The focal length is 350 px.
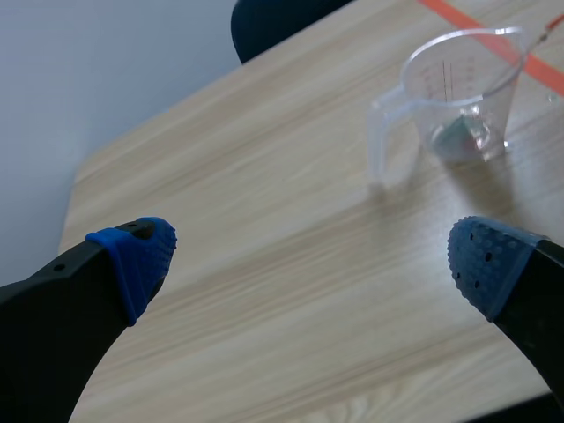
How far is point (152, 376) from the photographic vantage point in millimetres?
339

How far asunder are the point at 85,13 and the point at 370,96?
557mm

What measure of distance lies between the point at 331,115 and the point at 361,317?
0.871 feet

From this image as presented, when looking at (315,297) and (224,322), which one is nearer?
(315,297)

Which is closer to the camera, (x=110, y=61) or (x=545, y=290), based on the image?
(x=545, y=290)

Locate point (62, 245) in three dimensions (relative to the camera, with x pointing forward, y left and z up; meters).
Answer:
(0.527, 0.342, -0.042)

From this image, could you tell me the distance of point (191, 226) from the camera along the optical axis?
434mm

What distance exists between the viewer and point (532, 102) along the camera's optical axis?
0.335m

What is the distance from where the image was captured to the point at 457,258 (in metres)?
0.104

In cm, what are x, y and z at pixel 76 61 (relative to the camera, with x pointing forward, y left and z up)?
(63.0, 38.4, 29.0)

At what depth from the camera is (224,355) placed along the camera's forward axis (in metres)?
0.321

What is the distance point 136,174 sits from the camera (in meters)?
0.555

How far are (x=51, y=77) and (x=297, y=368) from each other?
64.3 centimetres

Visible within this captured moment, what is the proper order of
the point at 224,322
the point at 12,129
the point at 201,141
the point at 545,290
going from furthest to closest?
the point at 12,129 → the point at 201,141 → the point at 224,322 → the point at 545,290

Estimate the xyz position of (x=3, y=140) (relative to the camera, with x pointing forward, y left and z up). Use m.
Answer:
(0.560, 0.461, 0.128)

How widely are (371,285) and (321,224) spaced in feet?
0.283

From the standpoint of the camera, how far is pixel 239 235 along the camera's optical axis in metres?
0.395

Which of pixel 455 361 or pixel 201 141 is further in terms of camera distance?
pixel 201 141

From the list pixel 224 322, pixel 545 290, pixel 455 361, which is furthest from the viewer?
pixel 224 322

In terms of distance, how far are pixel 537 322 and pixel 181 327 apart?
0.336m

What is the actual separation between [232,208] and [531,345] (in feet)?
1.205

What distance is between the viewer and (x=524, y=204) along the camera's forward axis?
28.5cm

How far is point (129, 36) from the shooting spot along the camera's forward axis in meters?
0.707
